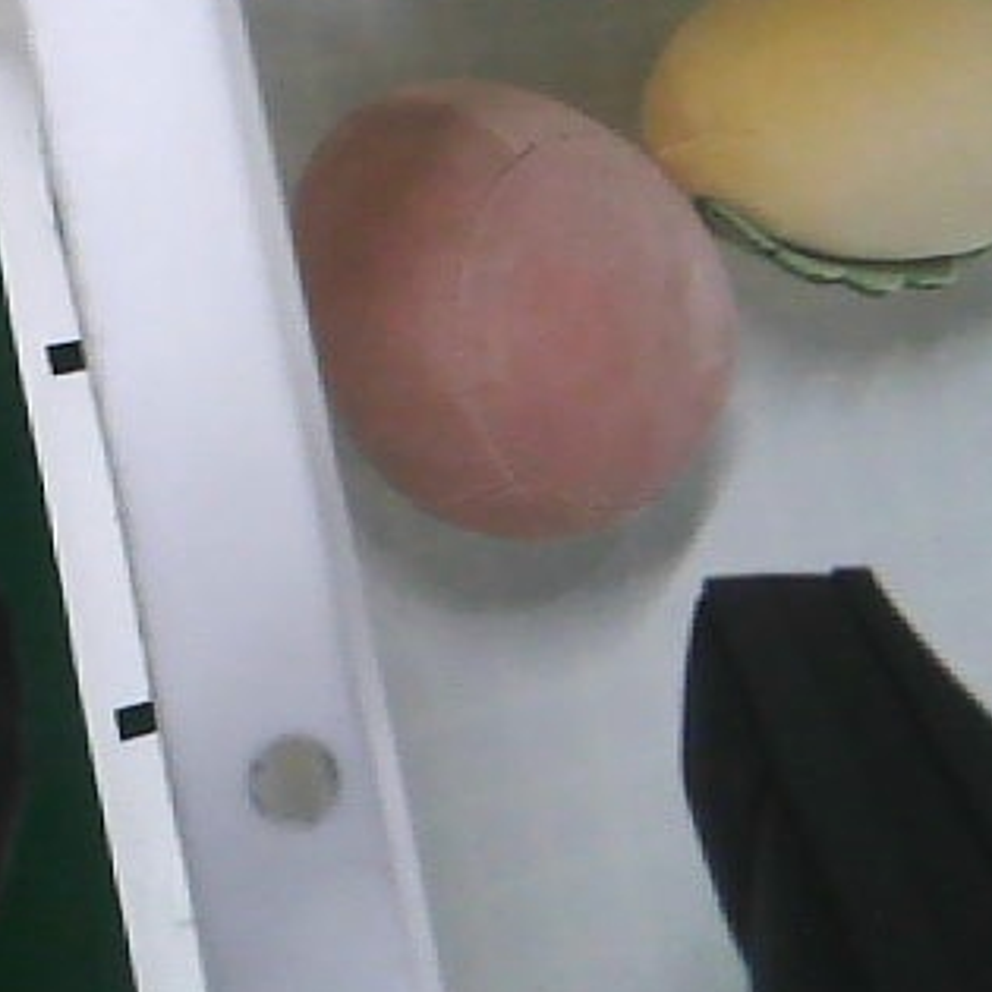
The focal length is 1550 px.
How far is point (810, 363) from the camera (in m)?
0.350
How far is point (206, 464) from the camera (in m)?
0.107
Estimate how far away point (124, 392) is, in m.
0.108
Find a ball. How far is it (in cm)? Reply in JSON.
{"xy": [524, 316], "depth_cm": 24.6}
